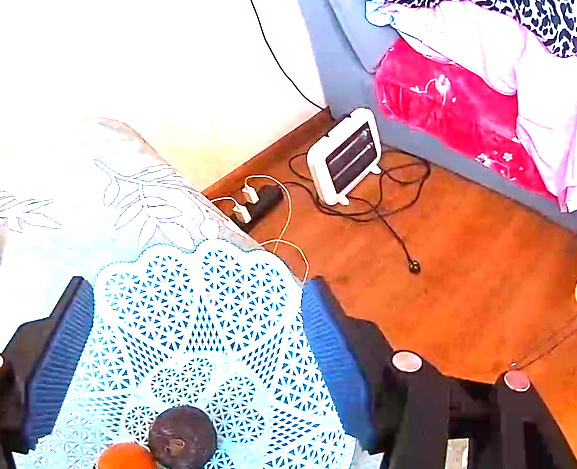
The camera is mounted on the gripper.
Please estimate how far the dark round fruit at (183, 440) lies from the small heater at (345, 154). 46.7 inches.
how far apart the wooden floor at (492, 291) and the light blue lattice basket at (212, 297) 38.8 inches.
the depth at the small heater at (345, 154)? 51.0 inches.
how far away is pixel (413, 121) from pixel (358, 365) 52.2 inches.
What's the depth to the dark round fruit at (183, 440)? 7.7 inches.
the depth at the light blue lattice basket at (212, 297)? 10.2 inches.
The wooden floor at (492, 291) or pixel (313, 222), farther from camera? Pixel (313, 222).
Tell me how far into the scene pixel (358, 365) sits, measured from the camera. 3.4 inches.
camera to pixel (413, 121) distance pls 50.4 inches.
